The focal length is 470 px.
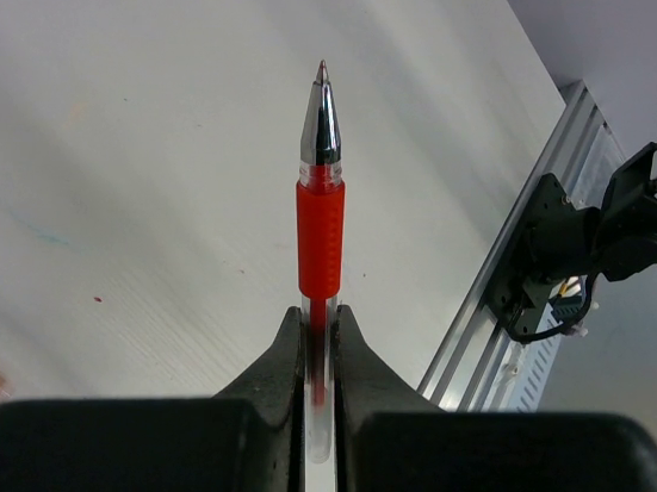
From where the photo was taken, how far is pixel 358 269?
34.0cm

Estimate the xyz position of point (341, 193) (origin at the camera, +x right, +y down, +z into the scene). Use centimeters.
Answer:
(0.3, -1.1, 10.1)

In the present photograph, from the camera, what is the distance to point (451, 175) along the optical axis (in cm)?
42.8

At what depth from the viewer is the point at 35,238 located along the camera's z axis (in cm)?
22.3

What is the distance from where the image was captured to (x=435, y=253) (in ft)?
1.29

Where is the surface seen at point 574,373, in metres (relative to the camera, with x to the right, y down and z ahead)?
(0.257, 0.134, 0.484)

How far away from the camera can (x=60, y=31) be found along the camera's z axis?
0.818 feet

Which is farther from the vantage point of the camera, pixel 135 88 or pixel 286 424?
pixel 135 88

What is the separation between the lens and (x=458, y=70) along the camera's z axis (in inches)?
18.44

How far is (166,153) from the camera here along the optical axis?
271mm

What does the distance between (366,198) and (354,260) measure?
5.2 cm

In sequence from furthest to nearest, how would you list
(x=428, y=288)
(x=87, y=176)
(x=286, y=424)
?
(x=428, y=288) > (x=87, y=176) > (x=286, y=424)

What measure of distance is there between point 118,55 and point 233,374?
0.19 metres

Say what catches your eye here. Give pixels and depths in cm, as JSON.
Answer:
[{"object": "red pen", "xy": [320, 197], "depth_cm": 9.9}]

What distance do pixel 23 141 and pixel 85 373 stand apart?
0.389 ft

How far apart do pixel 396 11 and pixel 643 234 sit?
0.926ft

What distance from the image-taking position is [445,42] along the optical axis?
46.5 centimetres

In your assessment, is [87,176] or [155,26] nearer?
[87,176]
